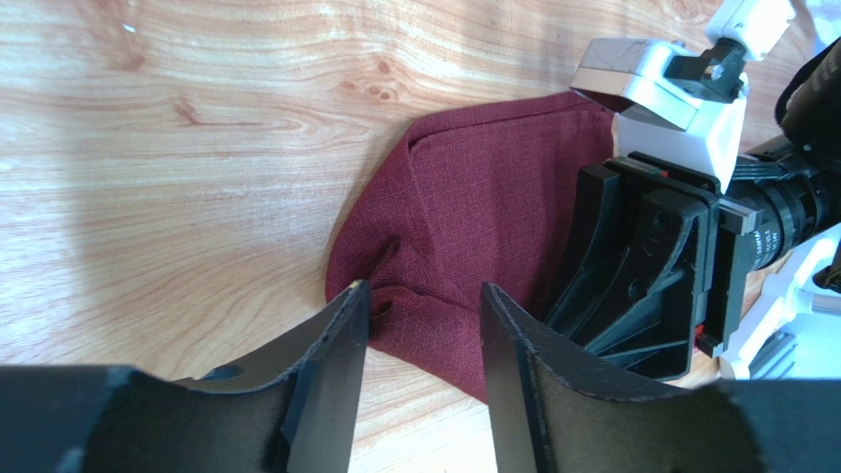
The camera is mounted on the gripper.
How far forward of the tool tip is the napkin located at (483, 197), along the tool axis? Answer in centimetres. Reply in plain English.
Approximately 8 centimetres.

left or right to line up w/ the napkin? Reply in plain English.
Right, that's it.

